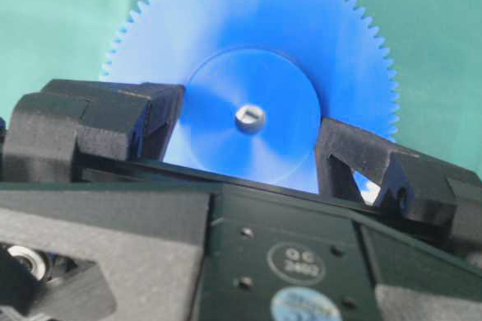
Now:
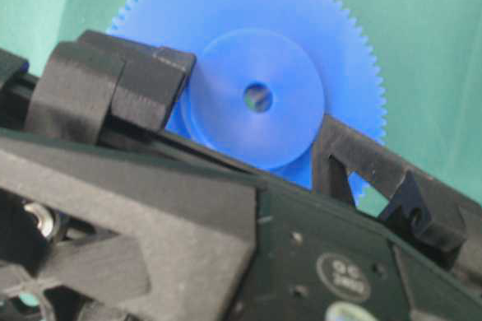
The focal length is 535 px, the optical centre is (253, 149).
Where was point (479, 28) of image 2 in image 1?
out of view
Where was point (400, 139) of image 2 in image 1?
[423, 32]
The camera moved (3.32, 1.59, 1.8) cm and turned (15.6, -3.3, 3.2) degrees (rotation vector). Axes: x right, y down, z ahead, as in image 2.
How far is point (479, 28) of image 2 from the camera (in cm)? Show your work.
Match in image 1: out of view, so can't triangulate
Estimated depth ≈ 26.8 cm
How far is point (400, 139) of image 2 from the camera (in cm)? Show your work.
Match in image 1: (423, 32)
Lens distortion: small
Without the rotation = (423, 32) rotated by (-15.6, 3.3, -3.2) degrees = (450, 169)
Shift in x = 450 − 400 = 50 px
Pixels from centre = 450 − 253 = 197 px
Depth = (focal length × move right − pixels from centre × move ahead) ÷ shift = (535 × 3.32 − 197 × 1.8) ÷ 50 = (1776.2 − 354.6) ÷ 50 = 1421.6 ÷ 50 = 28.4 cm
